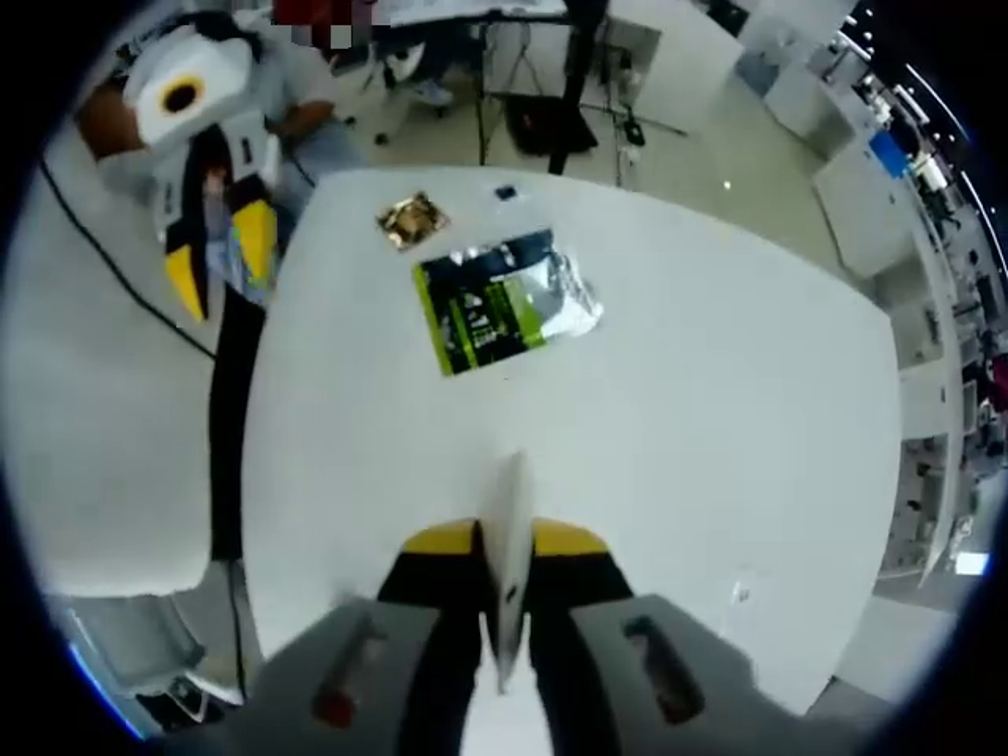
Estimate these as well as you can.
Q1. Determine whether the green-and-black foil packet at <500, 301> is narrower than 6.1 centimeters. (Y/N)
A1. N

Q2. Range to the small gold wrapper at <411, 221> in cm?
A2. 31.1 centimeters

